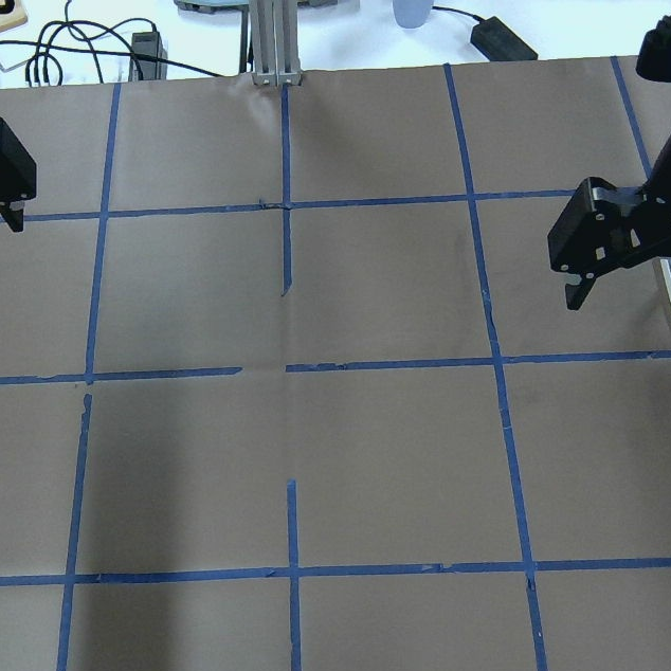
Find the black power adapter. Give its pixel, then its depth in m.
(491, 38), 1.162 m
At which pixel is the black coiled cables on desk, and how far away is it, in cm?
(135, 38), 121.6 cm
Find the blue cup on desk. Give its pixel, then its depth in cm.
(409, 14), 118.9 cm
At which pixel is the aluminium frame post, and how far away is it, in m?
(274, 33), 0.985 m
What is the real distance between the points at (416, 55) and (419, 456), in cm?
70.6
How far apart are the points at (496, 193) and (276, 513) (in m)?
0.514
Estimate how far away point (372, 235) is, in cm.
95.2
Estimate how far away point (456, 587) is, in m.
0.770
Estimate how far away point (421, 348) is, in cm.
88.7
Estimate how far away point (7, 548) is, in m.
0.811
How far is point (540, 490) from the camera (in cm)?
80.5
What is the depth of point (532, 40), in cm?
117.0
